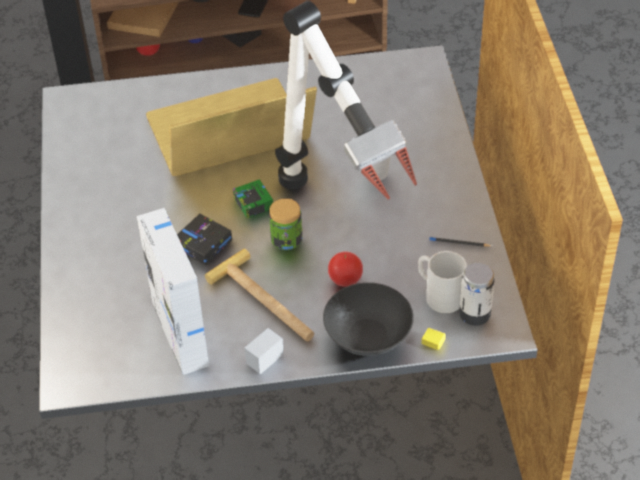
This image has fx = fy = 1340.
What's the as-the-crow-flies distance from the block at (433, 338) to the box at (204, 238)?
[A] 1.17 m
[B] 0.57 m
B
Compute the depth of the jar at (285, 224) in camera coordinates.
[A] 12.35 m
[B] 2.96 m
[C] 6.04 m
B
In this picture, how far from the camera is the block at (433, 338)?
[A] 1.30 m
[B] 2.81 m
B
The bowl at (368, 318) is how far from the camera?
[A] 1.34 m
[B] 2.87 m
B
Does pixel (432, 299) appear closer to the camera than pixel (14, 58) in this picture?
[A] No
[B] Yes
B
Looking at this photo, is pixel (213, 464) or pixel (282, 246) farther from where the picture was taken?
[A] pixel (282, 246)
[B] pixel (213, 464)
B
Find which of pixel (253, 341) and pixel (631, 134) lies farther from the camera.
[A] pixel (253, 341)
[B] pixel (631, 134)
B
